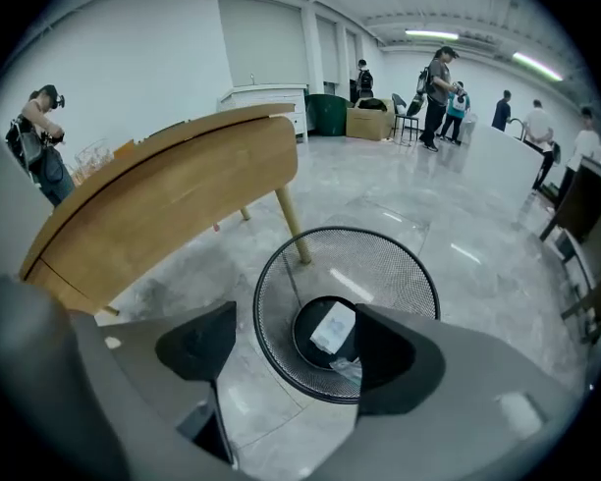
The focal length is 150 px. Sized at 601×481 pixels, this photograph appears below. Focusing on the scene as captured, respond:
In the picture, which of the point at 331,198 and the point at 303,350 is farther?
the point at 331,198

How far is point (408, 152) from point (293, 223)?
196.3 cm

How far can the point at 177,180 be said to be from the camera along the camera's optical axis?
12.7cm

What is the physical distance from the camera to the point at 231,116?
12.3 centimetres

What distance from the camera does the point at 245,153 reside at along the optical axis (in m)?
0.18

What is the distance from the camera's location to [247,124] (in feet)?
0.50

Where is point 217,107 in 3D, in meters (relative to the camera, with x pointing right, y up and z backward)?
(-0.996, 1.602, -1.258)

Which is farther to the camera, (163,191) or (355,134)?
(355,134)

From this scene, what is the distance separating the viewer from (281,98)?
4.346 feet

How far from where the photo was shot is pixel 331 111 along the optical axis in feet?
5.98

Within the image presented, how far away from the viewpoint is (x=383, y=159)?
4.012ft

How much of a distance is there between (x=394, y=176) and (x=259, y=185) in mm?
1131

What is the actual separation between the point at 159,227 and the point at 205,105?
2094 mm

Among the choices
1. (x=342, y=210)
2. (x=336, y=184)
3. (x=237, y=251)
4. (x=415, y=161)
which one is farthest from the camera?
(x=415, y=161)

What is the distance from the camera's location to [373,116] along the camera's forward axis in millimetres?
1629

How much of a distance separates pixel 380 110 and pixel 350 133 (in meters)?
0.61

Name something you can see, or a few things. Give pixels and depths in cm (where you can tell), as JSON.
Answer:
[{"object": "wire-mesh trash bin", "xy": [279, 271]}, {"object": "white packet", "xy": [332, 328], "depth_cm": 31.0}]

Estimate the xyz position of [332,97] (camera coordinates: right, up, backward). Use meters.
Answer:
(0.491, 2.087, -1.630)
